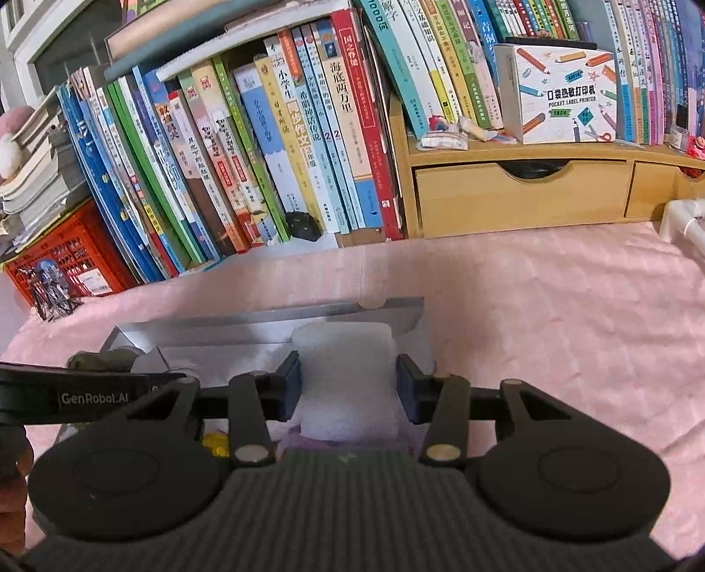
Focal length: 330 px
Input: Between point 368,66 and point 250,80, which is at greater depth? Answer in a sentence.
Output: Point 250,80 sits farther back.
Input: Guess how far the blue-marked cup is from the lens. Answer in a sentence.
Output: This photo doesn't show any blue-marked cup.
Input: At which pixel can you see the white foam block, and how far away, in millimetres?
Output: 348,379, 127 mm
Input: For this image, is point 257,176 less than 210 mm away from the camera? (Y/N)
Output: N.
